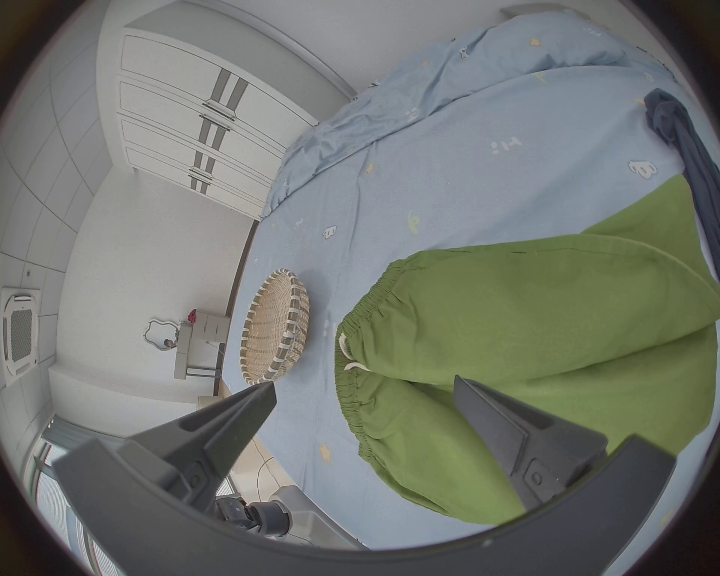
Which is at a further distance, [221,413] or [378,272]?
[378,272]

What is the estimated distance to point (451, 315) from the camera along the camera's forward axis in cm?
18.5

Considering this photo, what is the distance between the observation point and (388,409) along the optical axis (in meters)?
0.192

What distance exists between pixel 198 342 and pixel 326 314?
317.9 centimetres

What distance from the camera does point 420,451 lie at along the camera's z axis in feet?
0.519

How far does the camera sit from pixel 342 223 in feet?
1.456

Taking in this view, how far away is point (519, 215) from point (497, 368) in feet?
0.622

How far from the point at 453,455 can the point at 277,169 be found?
1.750 meters

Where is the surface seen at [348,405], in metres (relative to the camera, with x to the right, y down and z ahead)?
(-0.013, 0.148, 0.224)

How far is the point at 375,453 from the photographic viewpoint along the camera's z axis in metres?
0.200

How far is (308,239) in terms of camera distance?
1.782 ft

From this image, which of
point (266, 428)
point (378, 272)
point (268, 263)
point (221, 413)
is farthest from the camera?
point (268, 263)

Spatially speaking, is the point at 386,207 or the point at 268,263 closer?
the point at 386,207

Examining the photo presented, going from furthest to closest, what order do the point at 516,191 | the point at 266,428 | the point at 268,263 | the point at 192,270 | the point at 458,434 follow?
1. the point at 192,270
2. the point at 268,263
3. the point at 266,428
4. the point at 516,191
5. the point at 458,434

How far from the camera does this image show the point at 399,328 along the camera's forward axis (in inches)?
8.36

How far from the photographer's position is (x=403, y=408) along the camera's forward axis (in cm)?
18.2

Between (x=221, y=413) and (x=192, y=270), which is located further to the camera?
(x=192, y=270)

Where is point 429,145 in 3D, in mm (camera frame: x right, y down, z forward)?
(143, -289, 324)

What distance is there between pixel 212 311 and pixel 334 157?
313.1 centimetres

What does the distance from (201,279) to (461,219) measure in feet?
11.045

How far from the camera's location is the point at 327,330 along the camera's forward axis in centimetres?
37.1

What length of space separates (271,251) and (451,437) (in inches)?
32.09

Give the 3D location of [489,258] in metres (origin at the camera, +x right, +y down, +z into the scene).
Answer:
(0.139, -0.032, 0.182)
